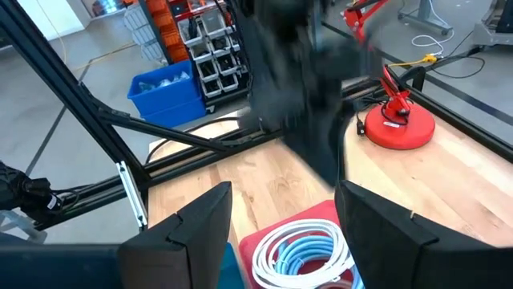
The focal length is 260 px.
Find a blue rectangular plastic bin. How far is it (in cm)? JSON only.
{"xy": [161, 99], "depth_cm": 216.7}
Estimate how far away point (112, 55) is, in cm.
409.1
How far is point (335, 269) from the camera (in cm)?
34.1
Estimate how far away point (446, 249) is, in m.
0.054
